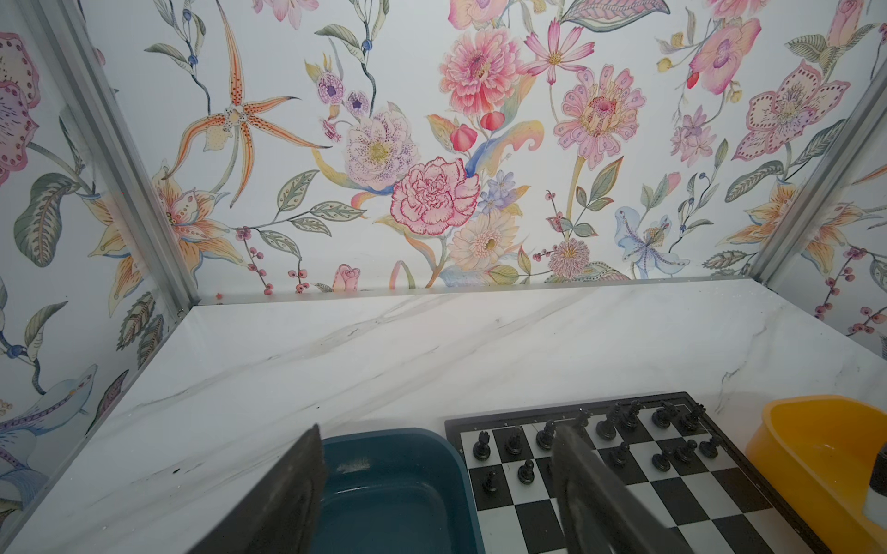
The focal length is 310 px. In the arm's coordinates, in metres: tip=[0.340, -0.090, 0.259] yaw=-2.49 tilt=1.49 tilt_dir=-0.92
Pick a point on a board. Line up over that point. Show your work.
Board: pixel (709, 499)
Where the gripper would land: below the image
Error right in the image: about 0.277 m
Error up in the image: about 0.093 m
Image right, in the arm's axes = (cos(yaw), sin(yaw)) = (cos(-2.49), sin(-2.49)) = (-0.795, -0.606)
Image up, in the arm's axes = (-sin(yaw), cos(yaw)) = (0.606, -0.795)
Move = error right * image right + error up * image up = 0.277 * (-0.795, -0.606) + 0.093 * (0.606, -0.795) = (-0.164, -0.242) m
New position = tip + move = (0.340, -0.090) + (-0.164, -0.242) = (0.176, -0.332) m
Distance to move = sqrt((-0.164)^2 + (-0.242)^2) = 0.292 m
Lined up to begin with (within 0.02 m)? 0.292 >= 0.02, so no
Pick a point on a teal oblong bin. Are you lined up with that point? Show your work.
Teal oblong bin: pixel (398, 499)
Where the gripper would land: below the image
Error right in the image: about -0.023 m
Error up in the image: about 0.097 m
Image right, in the arm's axes = (cos(yaw), sin(yaw)) = (cos(-2.49), sin(-2.49)) = (-0.795, -0.606)
Image up, in the arm's axes = (-sin(yaw), cos(yaw)) = (0.606, -0.795)
Move = error right * image right + error up * image up = -0.023 * (-0.795, -0.606) + 0.097 * (0.606, -0.795) = (0.077, -0.063) m
New position = tip + move = (0.340, -0.090) + (0.077, -0.063) = (0.417, -0.153) m
Distance to move = sqrt(0.077^2 + (-0.063)^2) = 0.099 m
Lined up (within 0.02 m)? 0.099 >= 0.02, so no
